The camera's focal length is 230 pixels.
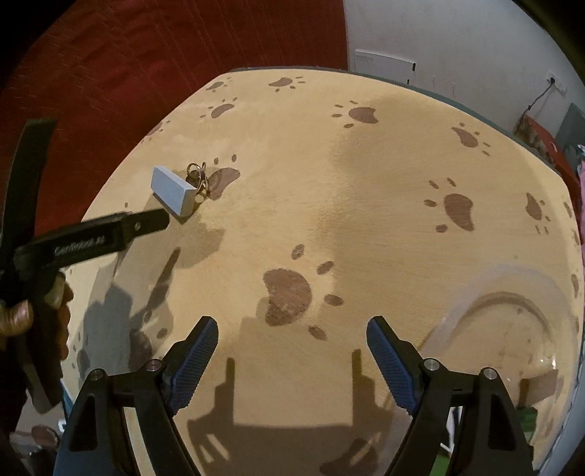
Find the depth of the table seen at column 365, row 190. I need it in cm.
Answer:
18.9 cm
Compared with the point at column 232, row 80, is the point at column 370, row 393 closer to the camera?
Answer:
yes
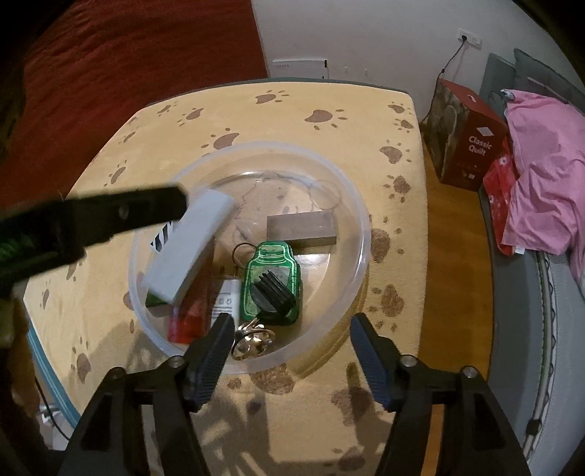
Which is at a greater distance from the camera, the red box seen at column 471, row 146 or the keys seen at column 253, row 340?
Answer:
the red box
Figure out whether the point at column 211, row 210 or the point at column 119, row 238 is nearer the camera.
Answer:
the point at column 211, row 210
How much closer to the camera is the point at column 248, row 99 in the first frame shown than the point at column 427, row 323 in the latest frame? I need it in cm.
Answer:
46.4 cm
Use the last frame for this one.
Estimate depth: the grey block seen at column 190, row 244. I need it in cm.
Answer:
14.0 cm
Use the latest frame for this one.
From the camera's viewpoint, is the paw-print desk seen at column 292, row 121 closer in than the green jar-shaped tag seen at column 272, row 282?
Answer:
no
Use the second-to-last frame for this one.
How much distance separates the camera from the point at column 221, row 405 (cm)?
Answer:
14.0 cm
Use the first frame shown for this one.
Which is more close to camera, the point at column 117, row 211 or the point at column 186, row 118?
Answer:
the point at column 117, row 211
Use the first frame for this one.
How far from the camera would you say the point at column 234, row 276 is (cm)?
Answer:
17.8 cm
